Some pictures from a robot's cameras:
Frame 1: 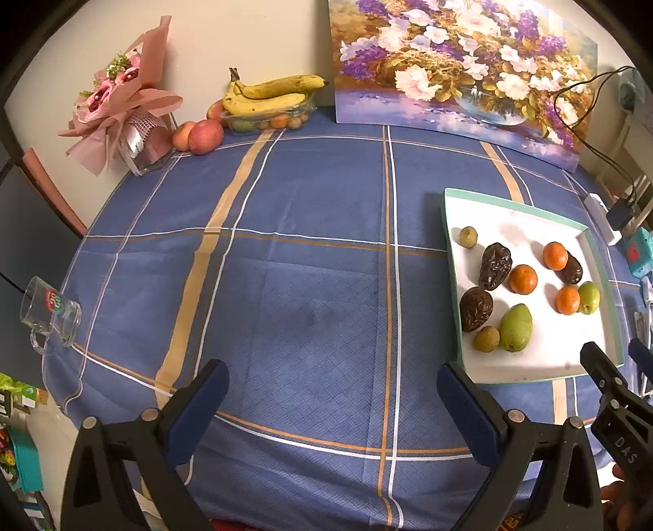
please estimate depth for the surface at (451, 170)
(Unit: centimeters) 32.5 centimeters
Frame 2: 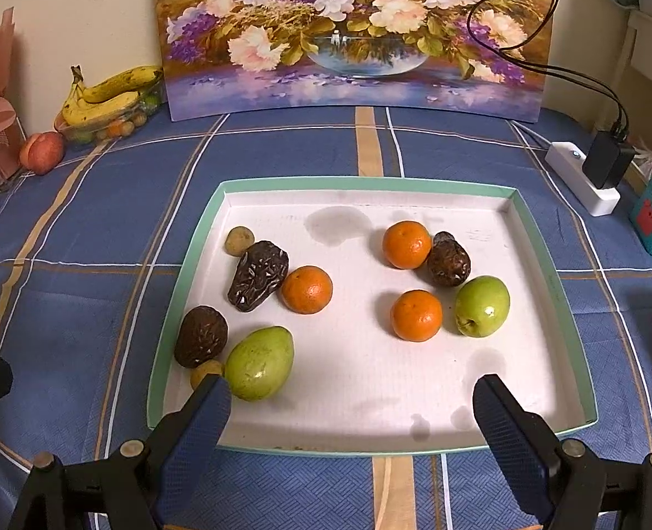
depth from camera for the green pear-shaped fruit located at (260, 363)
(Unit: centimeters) 19.2 centimeters
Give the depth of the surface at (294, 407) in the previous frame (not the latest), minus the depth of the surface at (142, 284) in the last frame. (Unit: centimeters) -7.5 centimeters
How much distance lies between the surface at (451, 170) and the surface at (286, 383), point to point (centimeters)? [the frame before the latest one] 36.8 centimeters
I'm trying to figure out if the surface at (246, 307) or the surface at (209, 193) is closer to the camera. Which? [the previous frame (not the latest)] the surface at (246, 307)
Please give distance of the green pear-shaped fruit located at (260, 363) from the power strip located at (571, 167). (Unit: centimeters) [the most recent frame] 41.7 centimeters
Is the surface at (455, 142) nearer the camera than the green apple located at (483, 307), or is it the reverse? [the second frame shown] the green apple located at (483, 307)
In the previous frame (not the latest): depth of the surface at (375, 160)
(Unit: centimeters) 34.2 centimeters
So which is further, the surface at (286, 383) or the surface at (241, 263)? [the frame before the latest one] the surface at (241, 263)
